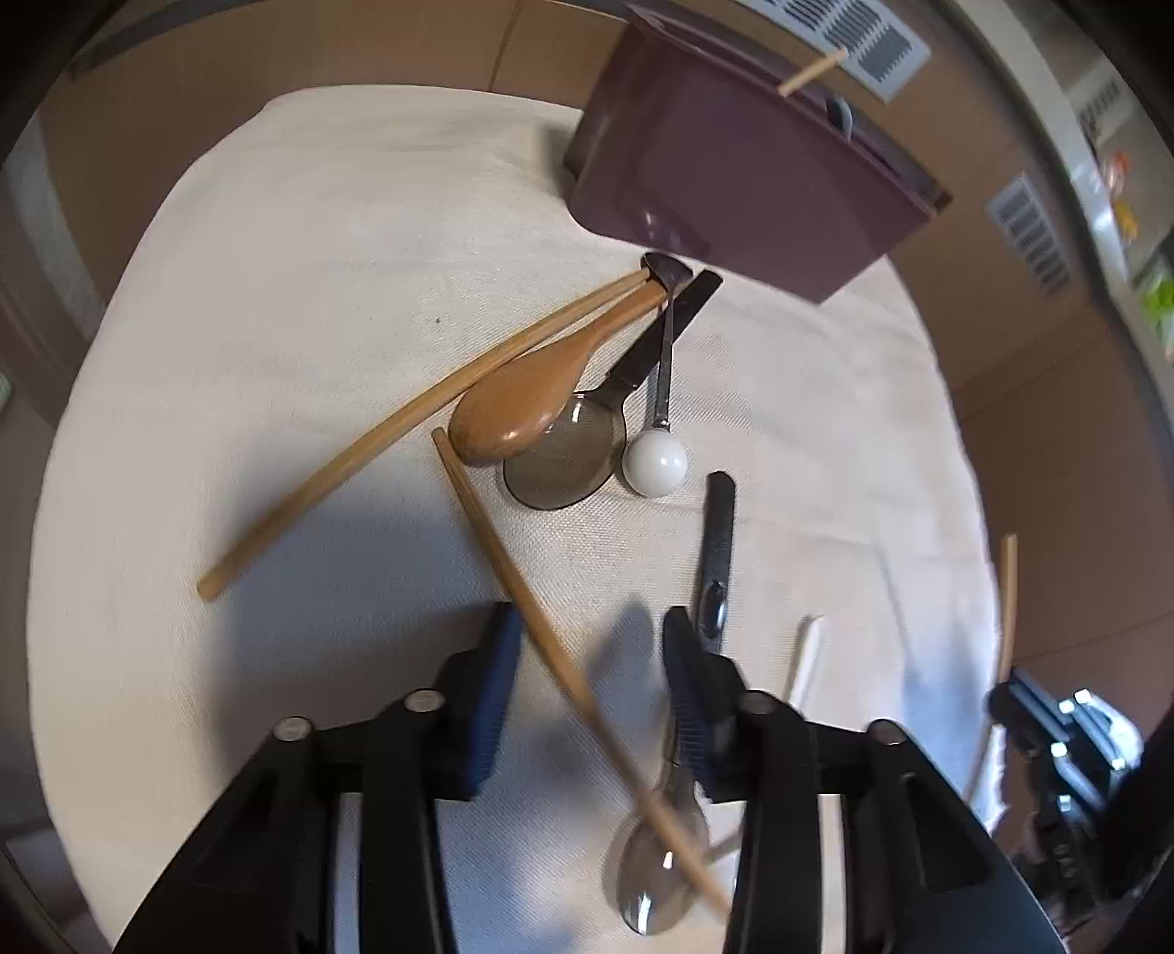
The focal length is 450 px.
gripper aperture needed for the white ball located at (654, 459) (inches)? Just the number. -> 0.8
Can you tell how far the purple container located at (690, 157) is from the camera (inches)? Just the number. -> 5.7
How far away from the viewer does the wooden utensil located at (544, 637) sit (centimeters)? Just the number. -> 12.3
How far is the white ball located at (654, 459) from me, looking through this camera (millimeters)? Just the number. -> 140
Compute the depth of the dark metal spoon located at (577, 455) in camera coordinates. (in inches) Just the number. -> 5.6
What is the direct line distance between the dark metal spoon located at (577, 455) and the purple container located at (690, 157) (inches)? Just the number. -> 5.3
